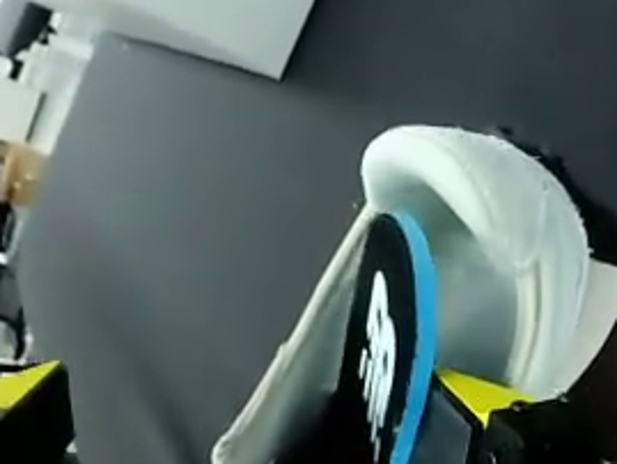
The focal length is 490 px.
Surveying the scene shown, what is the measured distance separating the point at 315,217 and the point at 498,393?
19.0 cm

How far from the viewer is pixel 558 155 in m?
0.19

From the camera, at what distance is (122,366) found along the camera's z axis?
15.12 inches

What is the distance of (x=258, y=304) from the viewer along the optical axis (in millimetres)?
295

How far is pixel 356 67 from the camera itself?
0.28 metres

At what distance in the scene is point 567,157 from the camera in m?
0.19

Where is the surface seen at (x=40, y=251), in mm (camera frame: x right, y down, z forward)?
(-351, 30, 570)

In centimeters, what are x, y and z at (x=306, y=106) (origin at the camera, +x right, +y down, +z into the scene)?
(-0.1, -7.8, 29.8)

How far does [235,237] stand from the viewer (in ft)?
1.05

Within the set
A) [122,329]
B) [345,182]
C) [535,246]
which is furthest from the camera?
[122,329]

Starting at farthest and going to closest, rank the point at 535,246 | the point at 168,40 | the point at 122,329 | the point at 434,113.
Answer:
the point at 122,329
the point at 168,40
the point at 434,113
the point at 535,246

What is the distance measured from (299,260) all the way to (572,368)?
0.533 feet

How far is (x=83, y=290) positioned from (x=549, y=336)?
1.483ft

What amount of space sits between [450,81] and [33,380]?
0.23 m

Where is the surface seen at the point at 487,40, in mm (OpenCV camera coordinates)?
(94, -95, 223)

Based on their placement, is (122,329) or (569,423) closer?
(569,423)

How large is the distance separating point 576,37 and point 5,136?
146.92 inches

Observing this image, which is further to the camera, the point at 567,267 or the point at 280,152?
the point at 280,152

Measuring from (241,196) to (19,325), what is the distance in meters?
1.82

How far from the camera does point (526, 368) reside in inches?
4.64

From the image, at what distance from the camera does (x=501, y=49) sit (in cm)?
21.8

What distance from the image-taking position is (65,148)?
57.0 centimetres
